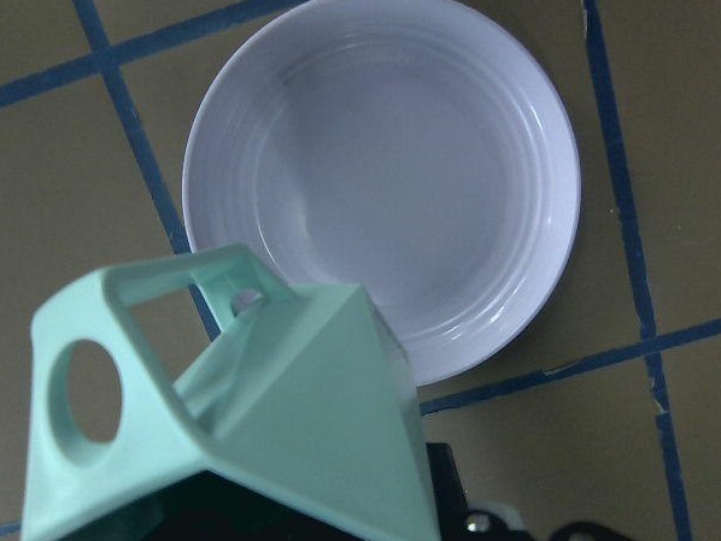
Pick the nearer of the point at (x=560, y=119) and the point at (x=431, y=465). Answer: The point at (x=431, y=465).
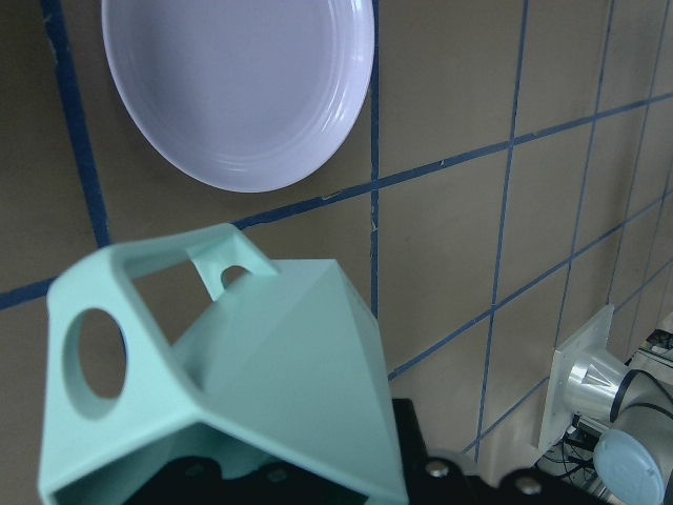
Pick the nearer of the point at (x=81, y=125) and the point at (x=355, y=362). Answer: The point at (x=355, y=362).
